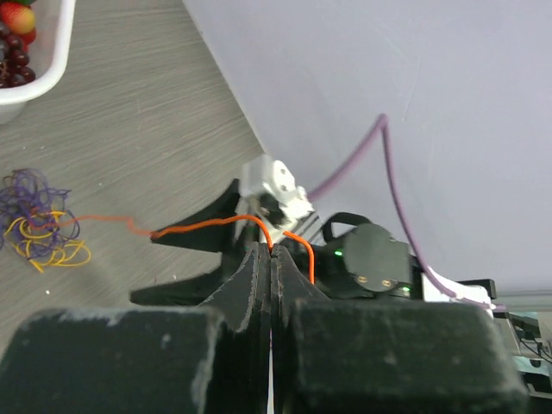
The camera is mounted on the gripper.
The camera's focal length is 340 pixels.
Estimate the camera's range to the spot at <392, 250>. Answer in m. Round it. 0.28 m
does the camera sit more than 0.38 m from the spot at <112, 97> yep
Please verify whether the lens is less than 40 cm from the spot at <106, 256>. nope
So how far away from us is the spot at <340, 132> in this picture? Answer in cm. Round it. 72 cm
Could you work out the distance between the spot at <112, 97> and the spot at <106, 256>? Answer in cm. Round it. 27 cm
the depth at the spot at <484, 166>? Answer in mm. 595 mm
